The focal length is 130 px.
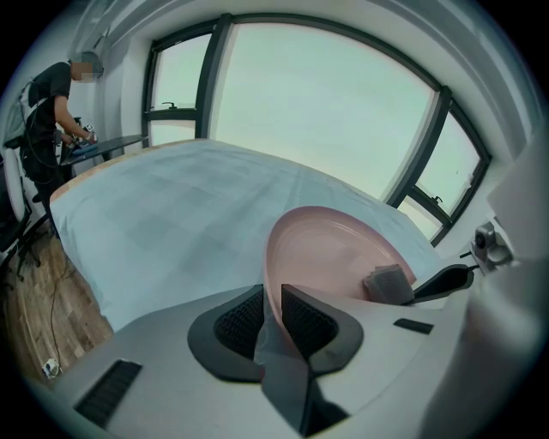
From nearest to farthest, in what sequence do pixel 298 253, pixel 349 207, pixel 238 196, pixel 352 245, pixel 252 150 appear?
1. pixel 298 253
2. pixel 352 245
3. pixel 238 196
4. pixel 349 207
5. pixel 252 150

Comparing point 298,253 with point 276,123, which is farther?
point 276,123

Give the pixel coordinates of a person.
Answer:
(51, 112)

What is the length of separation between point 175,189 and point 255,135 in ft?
2.996

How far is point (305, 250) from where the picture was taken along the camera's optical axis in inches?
6.47

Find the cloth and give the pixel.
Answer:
(388, 284)

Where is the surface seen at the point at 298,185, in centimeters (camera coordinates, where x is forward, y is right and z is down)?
(37.8, 7.3, -10.5)

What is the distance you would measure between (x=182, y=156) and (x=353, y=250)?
535 mm

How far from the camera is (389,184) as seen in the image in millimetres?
808

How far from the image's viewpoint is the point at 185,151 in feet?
1.313

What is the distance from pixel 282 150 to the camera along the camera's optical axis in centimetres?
90.7

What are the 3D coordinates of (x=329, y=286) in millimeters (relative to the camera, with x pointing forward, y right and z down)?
(142, 68, 82)

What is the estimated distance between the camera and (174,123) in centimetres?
95.1

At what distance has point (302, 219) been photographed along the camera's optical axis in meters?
0.193

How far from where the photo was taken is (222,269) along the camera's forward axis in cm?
12.5

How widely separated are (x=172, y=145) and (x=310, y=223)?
0.663 meters

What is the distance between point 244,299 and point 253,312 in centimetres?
1.6

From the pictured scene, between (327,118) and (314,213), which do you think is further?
(327,118)

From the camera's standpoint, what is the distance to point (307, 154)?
0.877 m
